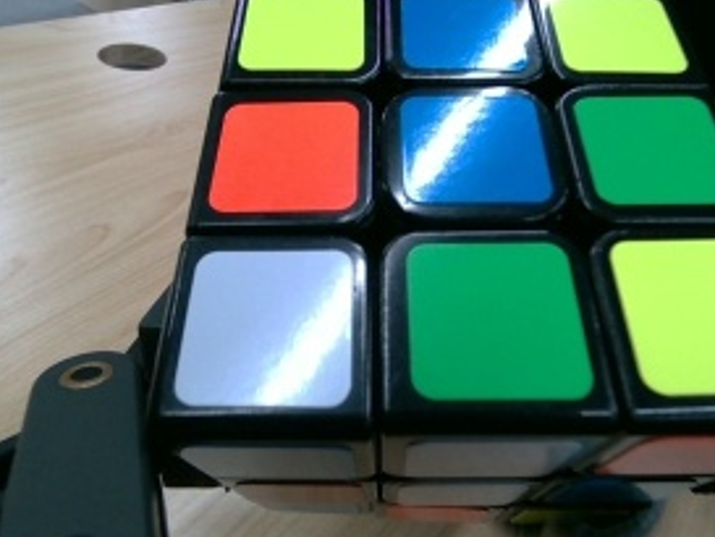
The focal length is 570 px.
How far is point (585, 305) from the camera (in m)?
0.06
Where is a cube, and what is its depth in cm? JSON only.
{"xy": [475, 205], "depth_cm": 7.2}
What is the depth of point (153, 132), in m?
0.36
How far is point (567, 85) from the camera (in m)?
0.08
